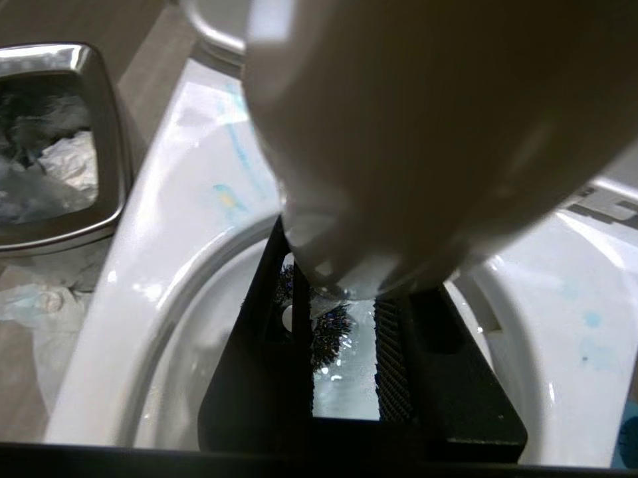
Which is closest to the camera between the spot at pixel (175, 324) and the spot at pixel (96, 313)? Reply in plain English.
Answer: The closer one is the spot at pixel (96, 313).
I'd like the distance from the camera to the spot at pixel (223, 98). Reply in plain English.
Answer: 0.320 meters.
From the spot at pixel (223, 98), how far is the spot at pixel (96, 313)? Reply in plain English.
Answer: Close to 0.178 meters.
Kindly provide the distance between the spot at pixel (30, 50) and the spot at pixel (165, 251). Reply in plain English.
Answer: Around 0.322 meters, point to point.
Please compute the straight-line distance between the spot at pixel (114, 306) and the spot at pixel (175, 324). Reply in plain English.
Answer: Looks like 0.063 meters.
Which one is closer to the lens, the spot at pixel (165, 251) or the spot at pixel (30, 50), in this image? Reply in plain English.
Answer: Pretty sure it's the spot at pixel (165, 251).
